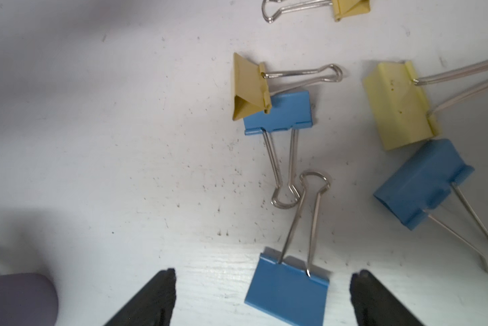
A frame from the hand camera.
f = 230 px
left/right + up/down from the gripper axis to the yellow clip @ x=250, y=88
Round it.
1 centimetre left, 6 centimetres up
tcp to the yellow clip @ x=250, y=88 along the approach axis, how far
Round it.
9 centimetres
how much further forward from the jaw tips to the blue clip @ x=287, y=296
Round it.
3 centimetres
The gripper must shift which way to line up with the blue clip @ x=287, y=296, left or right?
Right
